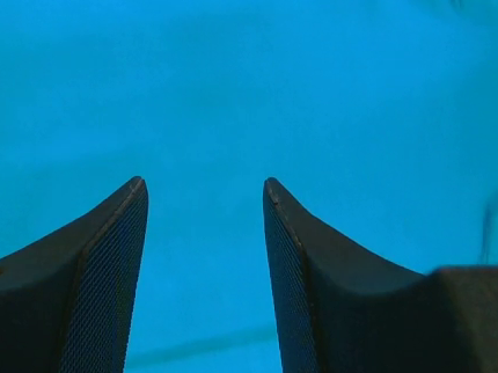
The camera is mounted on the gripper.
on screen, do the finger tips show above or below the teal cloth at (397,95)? Below.
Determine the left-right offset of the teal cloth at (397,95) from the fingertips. 11.9 cm to the right.
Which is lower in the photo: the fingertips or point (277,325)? Point (277,325).
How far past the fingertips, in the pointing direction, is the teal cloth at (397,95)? About 12.2 cm.
